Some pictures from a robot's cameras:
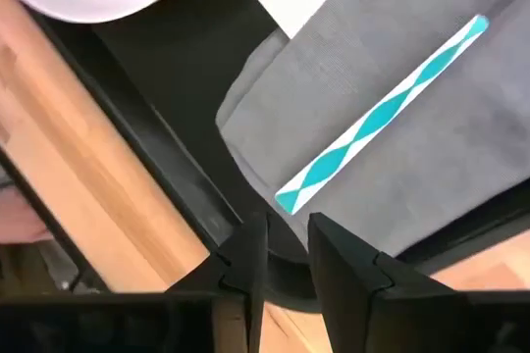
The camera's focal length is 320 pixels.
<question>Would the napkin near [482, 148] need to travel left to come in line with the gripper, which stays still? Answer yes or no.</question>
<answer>yes</answer>
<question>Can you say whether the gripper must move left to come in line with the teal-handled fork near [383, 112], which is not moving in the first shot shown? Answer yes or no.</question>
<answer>no</answer>
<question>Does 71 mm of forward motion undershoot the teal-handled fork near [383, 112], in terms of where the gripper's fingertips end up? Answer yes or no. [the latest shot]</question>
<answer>no</answer>
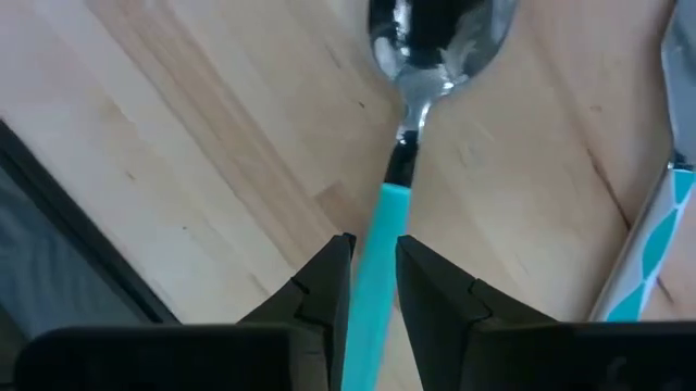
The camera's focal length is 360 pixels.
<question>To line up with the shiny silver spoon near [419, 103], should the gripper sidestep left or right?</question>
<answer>right</answer>
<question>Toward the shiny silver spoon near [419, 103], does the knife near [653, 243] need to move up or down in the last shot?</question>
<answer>up</answer>
